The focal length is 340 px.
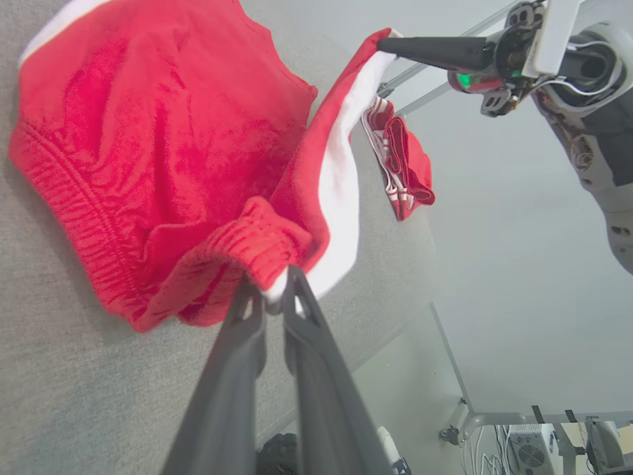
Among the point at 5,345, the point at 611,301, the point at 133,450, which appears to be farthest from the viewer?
the point at 611,301

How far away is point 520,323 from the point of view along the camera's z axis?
1223 mm

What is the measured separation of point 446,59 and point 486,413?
1406 mm

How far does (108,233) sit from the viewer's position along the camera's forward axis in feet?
0.479

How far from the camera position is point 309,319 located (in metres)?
0.086

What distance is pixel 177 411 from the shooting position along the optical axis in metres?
0.173

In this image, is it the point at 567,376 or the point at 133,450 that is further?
the point at 567,376

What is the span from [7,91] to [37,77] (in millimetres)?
16

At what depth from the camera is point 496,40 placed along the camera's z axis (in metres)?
0.269

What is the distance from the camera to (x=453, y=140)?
1.276 metres

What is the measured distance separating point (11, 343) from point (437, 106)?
1.387 metres

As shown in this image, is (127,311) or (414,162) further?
(414,162)

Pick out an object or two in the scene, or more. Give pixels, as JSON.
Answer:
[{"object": "pinched waistband", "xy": [252, 245]}]

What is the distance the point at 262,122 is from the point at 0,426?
0.243 m

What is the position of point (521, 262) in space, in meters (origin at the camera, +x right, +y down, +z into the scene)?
(0.674, 0.084, 1.197)

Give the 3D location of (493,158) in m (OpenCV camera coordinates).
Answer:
(0.590, -0.264, 1.218)

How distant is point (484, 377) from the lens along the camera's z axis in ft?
4.233

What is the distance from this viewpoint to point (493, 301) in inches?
49.07
